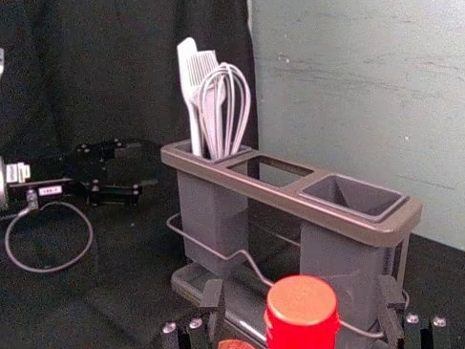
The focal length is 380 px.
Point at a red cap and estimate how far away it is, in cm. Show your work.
Pixel: (301, 315)
Edges: (264, 320), (339, 320)
Size in the image = 339 - 264 = 75 px
Real size ≈ 3.0 cm
Distance from the camera = focal length * real size / size in the image = 380 * 3.0 / 75 = 15.2 cm
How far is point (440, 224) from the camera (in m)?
0.79
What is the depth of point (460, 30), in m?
0.67
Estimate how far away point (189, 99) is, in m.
0.35
